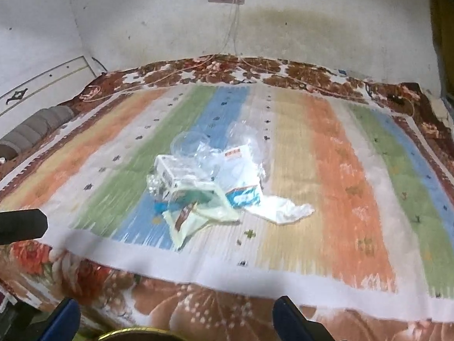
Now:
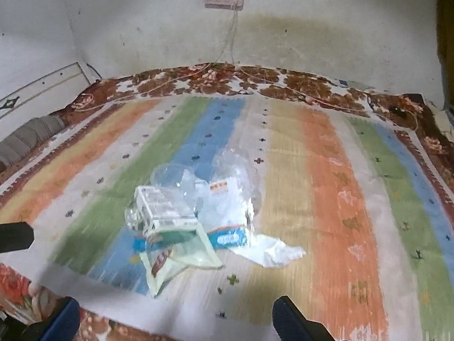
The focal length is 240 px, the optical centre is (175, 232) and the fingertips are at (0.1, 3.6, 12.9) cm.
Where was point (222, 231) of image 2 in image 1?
[238, 191]
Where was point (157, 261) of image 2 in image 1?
[182, 214]
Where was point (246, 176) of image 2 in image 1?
[257, 145]
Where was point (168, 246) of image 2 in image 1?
[190, 204]
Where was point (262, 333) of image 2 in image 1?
[281, 279]
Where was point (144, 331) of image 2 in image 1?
[170, 281]
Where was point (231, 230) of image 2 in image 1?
[245, 190]
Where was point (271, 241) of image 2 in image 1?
[282, 201]
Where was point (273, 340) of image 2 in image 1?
[293, 284]
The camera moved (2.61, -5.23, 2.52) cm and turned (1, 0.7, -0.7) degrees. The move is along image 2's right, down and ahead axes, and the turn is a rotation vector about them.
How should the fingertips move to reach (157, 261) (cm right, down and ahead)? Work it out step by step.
Match in image 1: (182, 214)
Lens distortion: small
With the camera's turn undone = (182, 214) rotated by (-1, -0.7, 0.7) degrees = (179, 218)
Parallax in y = 218 - 261 = -43 px
Pixels from centre = 218 - 232 = -14 px
Depth = (focal length * move down - pixels from centre * move ahead) / parallax = (240 * (-5.23) - (-14) * 2.52) / (-43) = (-1255.2 - (-35.28)) / (-43) = -1219.92 / (-43) = 28.4 cm
Right of the camera = (x - centre x) * depth / focal length = (157 - 175) * 28.4 / 240 = -2.1 cm
Down from the camera = (y - centre y) * depth / focal length = (261 - 232) * 28.4 / 240 = 3.4 cm
From the fingertips = (right, down, depth) - fingertips = (-2.1, 3.4, 28.4) - (0.1, 3.6, 12.9) = (-2.2, -0.2, 15.5) cm
If I closed now, would that point be between the fingertips? no
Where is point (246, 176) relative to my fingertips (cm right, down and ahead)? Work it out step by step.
Match in image 1: (257, 145)
Lens distortion: too large to triangulate
Estimated depth: about 33.1 cm
Right of the camera: about 10.3 cm
Down from the camera: about -8.1 cm
From the fingertips = (right, down, depth) - fingertips = (10.3, -8.1, 33.1) - (0.1, 3.6, 12.9) = (10.2, -11.7, 20.2) cm
If I closed now, would that point be between the fingertips? no
